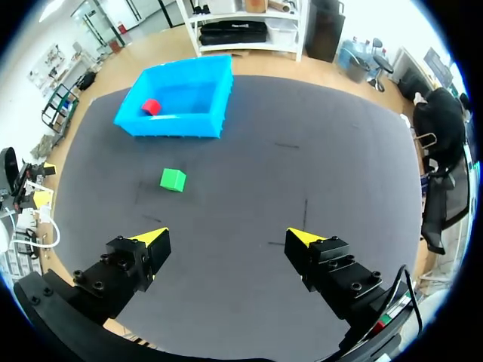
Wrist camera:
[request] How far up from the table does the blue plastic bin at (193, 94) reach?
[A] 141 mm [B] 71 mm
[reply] [B] 71 mm
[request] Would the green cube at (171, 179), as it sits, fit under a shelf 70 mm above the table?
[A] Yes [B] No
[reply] [A] Yes
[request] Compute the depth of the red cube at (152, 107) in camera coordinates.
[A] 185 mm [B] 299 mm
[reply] [B] 299 mm
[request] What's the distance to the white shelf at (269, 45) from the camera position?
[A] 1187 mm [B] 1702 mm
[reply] [A] 1187 mm
